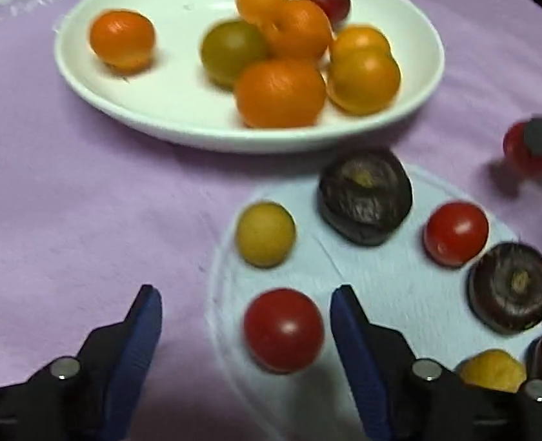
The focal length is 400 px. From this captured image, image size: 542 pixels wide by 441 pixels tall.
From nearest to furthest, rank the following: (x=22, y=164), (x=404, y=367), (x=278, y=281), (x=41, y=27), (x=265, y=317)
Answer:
(x=404, y=367), (x=265, y=317), (x=278, y=281), (x=22, y=164), (x=41, y=27)

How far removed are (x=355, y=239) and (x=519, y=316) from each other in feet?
0.27

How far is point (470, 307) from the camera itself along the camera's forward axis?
16.1 cm

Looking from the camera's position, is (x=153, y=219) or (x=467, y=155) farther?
(x=467, y=155)

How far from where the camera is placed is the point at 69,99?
219 millimetres

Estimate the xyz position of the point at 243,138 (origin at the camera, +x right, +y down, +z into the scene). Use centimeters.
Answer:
(-1.1, -3.3, 15.9)

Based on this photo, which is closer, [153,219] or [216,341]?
[216,341]

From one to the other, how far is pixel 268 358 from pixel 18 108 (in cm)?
21.7

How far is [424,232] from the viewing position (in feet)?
0.57

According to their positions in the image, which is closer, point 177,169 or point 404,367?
point 404,367

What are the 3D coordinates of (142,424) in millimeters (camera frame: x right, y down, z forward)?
(-45, 75, 125)

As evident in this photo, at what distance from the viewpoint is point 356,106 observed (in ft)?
0.66

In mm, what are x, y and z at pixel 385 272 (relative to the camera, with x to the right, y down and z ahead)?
(51, 23, 170)

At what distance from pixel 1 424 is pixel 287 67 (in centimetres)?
17.4

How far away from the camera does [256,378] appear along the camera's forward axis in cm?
14.0

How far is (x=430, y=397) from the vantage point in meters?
0.07

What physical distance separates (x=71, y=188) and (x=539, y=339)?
235 millimetres

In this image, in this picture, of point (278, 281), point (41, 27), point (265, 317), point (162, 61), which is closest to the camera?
point (265, 317)

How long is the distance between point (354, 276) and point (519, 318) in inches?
3.02

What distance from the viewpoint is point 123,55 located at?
20.6 cm

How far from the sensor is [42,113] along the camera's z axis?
0.21 m

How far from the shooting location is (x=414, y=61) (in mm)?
237

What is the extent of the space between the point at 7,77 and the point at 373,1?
294mm
